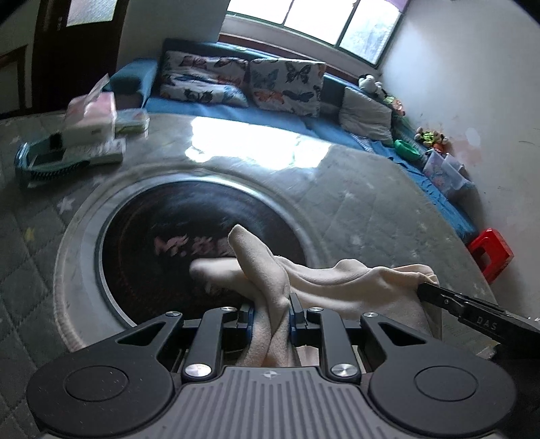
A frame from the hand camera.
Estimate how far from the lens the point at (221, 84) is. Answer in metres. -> Depth: 1.47 m.
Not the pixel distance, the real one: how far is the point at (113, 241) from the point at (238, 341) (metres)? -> I get 0.20 m.
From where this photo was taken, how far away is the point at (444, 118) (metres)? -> Approximately 1.84 m.
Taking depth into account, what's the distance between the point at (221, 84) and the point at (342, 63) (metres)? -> About 1.73 m apart.
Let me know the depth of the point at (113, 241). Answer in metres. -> I'd say 0.23 m.
